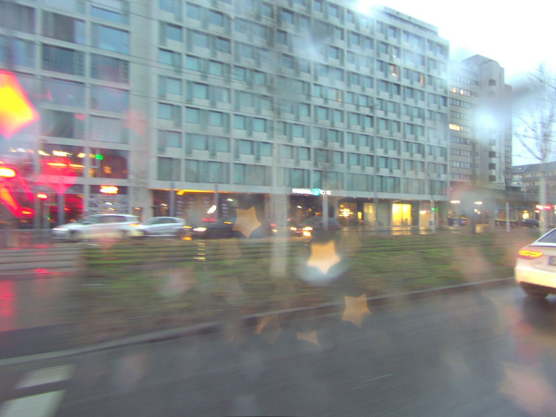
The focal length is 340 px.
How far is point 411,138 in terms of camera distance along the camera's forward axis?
5614 cm

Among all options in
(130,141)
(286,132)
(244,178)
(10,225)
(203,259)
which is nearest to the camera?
(286,132)

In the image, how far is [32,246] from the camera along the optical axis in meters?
13.5

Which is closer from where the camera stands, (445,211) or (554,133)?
(554,133)

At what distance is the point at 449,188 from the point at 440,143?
25.1ft

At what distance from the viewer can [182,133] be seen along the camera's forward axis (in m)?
37.3

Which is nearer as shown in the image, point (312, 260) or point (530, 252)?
point (530, 252)

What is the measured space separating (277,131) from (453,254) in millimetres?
8548

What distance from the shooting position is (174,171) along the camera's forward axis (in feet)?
120

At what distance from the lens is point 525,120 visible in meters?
11.4

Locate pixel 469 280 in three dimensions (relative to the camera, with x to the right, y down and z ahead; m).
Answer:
(3.87, 1.41, 7.10)

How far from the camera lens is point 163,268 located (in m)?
7.71

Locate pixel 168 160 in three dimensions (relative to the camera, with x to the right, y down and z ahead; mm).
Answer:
(-11888, -5024, 36485)

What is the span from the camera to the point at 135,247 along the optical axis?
12312 mm

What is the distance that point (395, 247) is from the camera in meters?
13.1

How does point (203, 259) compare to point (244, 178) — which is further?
point (244, 178)

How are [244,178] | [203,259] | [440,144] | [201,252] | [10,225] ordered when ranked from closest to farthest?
[203,259] → [201,252] → [10,225] → [244,178] → [440,144]

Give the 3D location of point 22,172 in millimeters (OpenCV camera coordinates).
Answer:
(-10314, -1404, 13359)

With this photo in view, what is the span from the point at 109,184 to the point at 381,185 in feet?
124

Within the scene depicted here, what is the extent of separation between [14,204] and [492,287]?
628 inches

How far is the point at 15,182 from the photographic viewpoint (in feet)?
43.5

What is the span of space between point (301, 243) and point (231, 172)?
26.8 meters

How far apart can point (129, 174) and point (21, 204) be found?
23.8 meters
